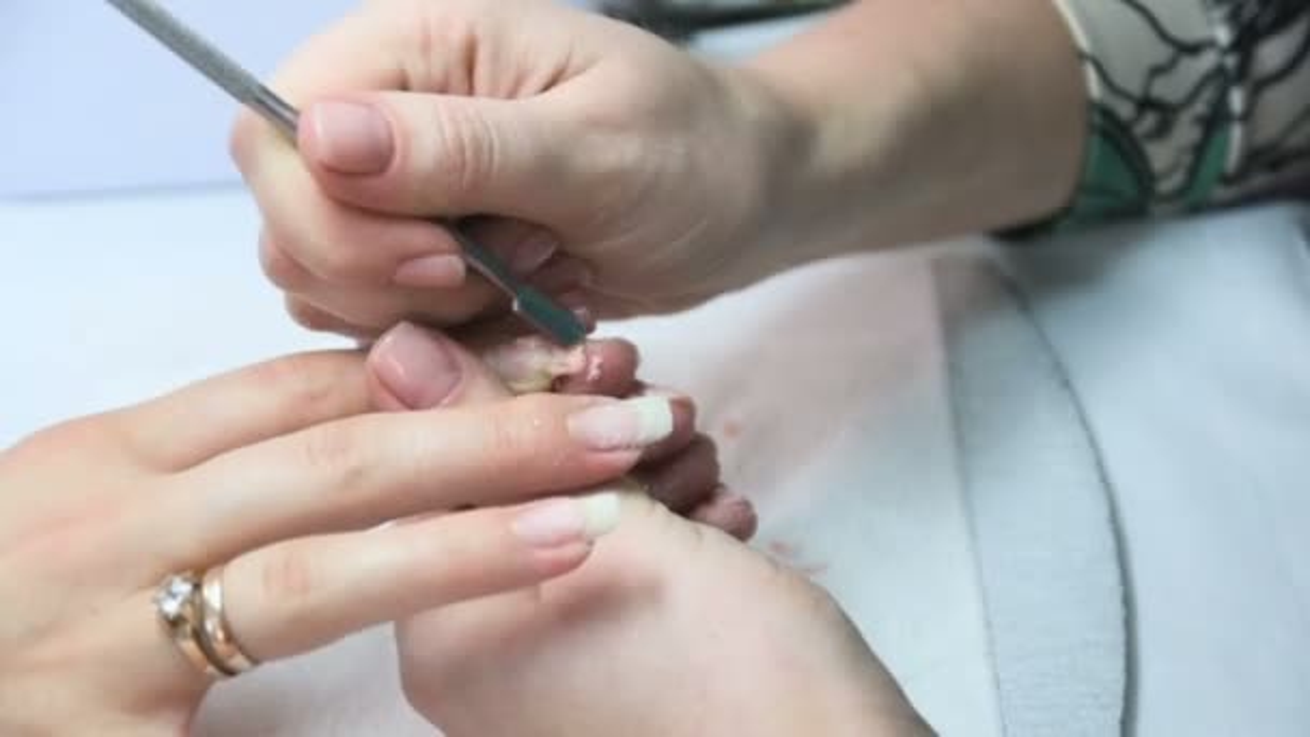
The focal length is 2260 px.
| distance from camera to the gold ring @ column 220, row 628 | 15.1 in |
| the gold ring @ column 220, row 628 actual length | 0.7 in |
